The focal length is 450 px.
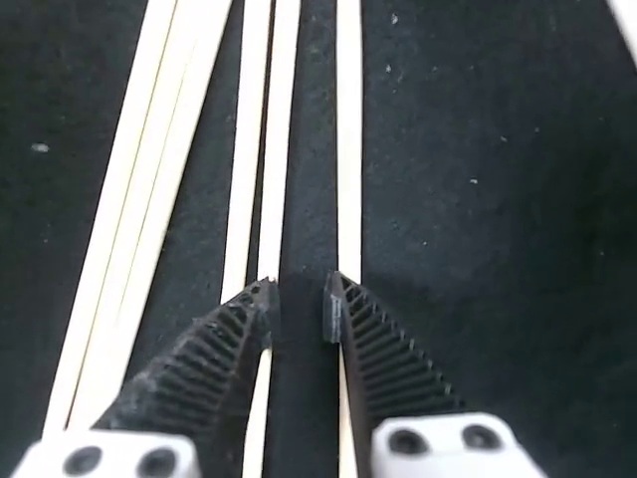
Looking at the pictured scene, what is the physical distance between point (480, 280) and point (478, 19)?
0.239 feet

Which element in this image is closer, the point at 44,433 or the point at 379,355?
the point at 379,355

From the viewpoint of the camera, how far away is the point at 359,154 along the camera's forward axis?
12.7cm

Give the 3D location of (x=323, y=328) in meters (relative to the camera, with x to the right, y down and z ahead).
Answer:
(0.003, 0.028, 0.135)

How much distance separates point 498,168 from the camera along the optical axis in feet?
0.42

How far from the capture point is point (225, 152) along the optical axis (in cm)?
12.5

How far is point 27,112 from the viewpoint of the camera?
12.1cm

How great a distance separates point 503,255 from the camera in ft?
0.44

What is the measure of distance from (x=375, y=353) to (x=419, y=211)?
48 millimetres

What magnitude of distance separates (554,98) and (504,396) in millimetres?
92

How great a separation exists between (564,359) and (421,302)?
5.1cm

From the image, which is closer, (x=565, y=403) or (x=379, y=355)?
(x=379, y=355)

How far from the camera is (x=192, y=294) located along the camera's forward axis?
13.4cm

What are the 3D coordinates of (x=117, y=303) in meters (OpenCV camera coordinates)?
(-0.057, 0.021, 0.134)

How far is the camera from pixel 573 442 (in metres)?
0.15

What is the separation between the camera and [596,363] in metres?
0.14

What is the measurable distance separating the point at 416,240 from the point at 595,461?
0.10 m

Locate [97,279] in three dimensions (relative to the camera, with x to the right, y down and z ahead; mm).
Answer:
(-63, 13, 132)

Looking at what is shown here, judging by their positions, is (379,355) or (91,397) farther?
(91,397)

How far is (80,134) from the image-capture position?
12.3 centimetres

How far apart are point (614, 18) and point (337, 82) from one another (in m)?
0.08
